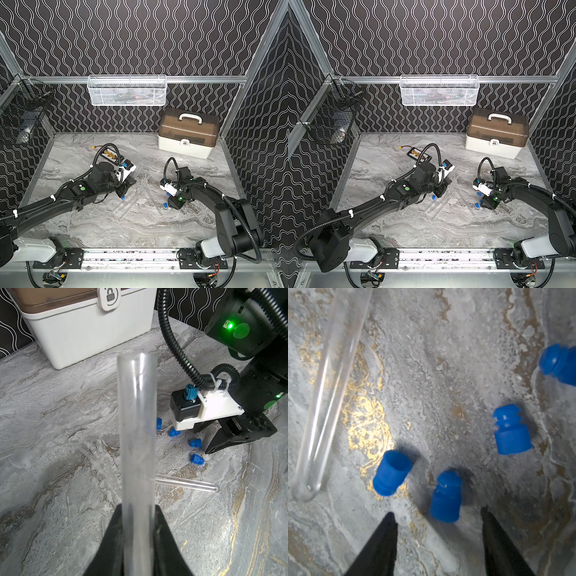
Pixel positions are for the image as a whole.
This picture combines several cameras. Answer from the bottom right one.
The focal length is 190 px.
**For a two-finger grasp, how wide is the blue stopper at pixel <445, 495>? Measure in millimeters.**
15

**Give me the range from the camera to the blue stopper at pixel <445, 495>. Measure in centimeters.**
9.9

